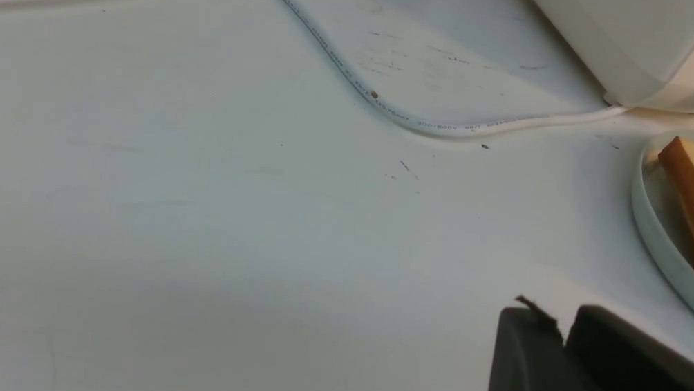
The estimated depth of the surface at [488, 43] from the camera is 44 centimeters.
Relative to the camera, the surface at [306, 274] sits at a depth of 24 centimeters.
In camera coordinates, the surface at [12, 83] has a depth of 25 centimeters.
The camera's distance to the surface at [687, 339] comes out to 30 centimeters.
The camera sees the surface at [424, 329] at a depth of 24 centimeters.
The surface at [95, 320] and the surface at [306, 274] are 8 centimeters apart.
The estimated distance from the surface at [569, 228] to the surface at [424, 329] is 12 centimeters.
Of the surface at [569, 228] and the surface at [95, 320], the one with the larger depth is the surface at [569, 228].
